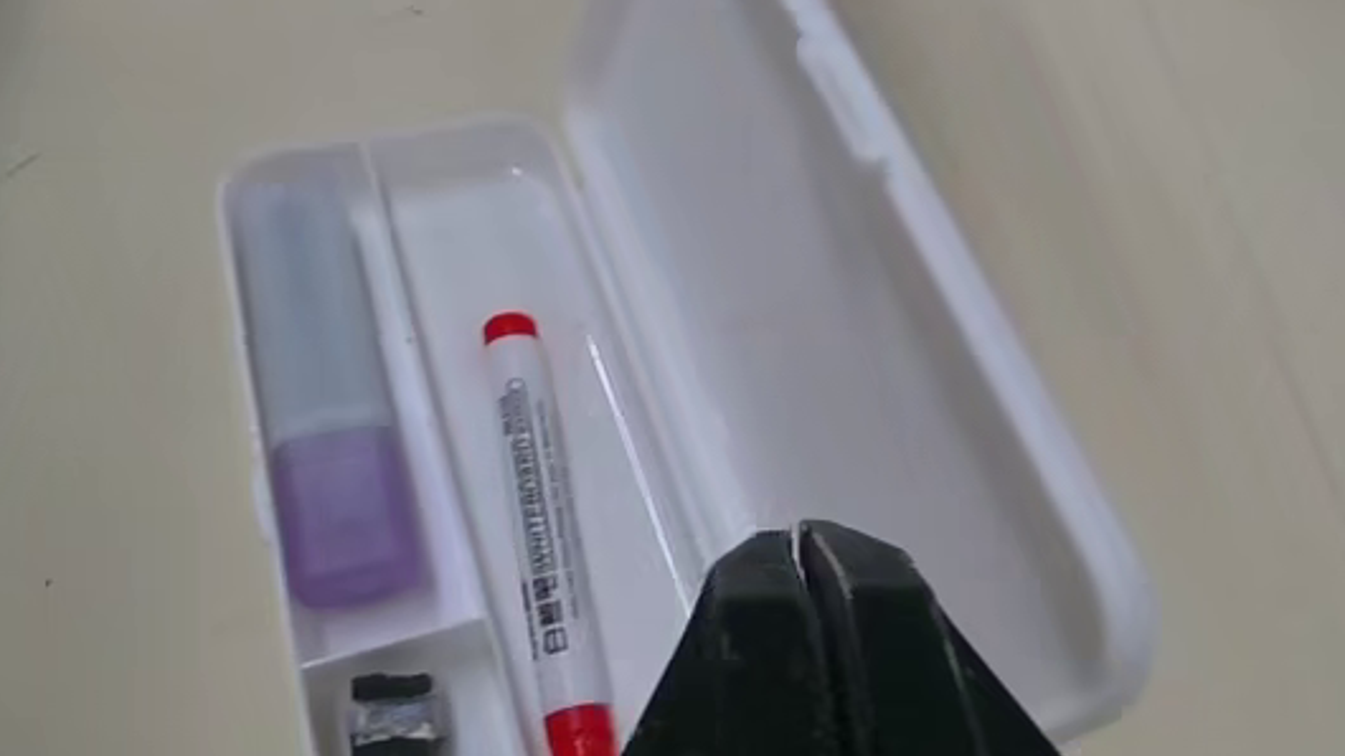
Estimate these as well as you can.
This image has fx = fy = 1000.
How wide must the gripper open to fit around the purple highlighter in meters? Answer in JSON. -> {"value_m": 0.028}
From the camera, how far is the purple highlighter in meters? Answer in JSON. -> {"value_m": 0.212}
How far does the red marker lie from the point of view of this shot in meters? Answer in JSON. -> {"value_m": 0.205}
